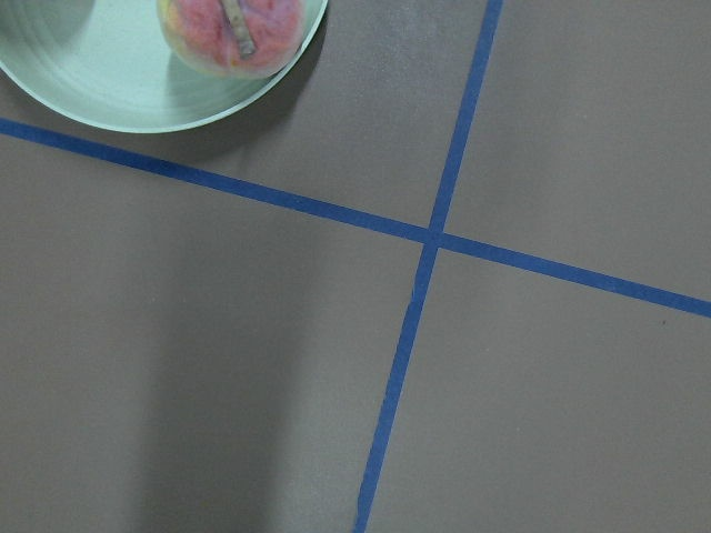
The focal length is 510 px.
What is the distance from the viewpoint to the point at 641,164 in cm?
34.9

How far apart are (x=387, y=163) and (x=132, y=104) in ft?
0.55

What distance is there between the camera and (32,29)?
32.7 centimetres

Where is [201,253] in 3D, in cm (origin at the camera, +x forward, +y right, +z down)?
(34.0, -10.2, -0.7)

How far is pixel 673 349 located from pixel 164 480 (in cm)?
35.3

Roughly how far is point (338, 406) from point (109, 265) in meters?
0.18

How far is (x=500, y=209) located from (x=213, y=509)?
0.28m

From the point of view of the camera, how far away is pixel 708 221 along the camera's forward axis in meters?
0.35

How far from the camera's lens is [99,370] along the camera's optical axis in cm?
33.7

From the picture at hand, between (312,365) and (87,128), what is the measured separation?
21.7 centimetres

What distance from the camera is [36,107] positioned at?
337mm

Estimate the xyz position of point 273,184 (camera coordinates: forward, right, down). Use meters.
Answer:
(0.342, -0.055, -0.053)

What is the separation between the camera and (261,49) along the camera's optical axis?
0.923ft

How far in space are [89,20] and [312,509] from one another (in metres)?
0.35

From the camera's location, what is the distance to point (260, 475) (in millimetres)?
340

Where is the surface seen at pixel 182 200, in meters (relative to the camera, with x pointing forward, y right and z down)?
(0.340, -0.115, -0.043)

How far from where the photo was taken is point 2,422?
0.34 meters

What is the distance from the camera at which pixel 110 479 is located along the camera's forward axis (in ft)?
1.10
